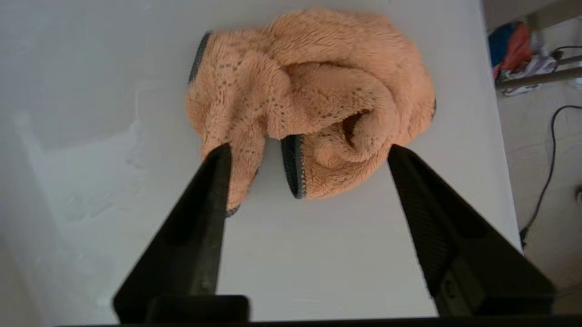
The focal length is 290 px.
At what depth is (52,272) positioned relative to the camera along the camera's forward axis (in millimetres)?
223

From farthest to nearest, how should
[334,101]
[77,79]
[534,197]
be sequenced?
[534,197]
[77,79]
[334,101]

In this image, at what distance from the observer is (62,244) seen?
0.220m

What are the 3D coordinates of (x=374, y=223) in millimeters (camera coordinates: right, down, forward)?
(65, 47, 231)

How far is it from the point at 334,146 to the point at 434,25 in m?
0.123

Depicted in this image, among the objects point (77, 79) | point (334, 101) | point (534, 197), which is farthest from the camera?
point (534, 197)

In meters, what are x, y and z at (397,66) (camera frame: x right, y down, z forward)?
(0.062, -0.059, 0.173)

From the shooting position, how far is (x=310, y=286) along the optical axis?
0.237m

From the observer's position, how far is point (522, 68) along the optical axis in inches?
31.83

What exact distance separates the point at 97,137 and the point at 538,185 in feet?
3.871

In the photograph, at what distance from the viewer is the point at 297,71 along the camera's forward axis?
168mm

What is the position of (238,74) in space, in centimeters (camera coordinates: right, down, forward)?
(-2.9, -4.8, 15.6)

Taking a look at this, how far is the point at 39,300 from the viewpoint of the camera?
228 millimetres

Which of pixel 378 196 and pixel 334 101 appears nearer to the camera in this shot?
pixel 334 101

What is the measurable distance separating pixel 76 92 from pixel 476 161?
303mm

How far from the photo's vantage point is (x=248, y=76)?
157mm

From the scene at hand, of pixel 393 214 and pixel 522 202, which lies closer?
pixel 393 214

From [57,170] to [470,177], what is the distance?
1.029 ft

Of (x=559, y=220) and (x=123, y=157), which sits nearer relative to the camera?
(x=123, y=157)

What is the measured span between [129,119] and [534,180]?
1.146 metres

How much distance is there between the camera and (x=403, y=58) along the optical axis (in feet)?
0.573

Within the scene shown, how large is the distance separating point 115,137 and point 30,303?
0.148 m

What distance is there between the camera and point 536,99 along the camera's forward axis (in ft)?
2.923
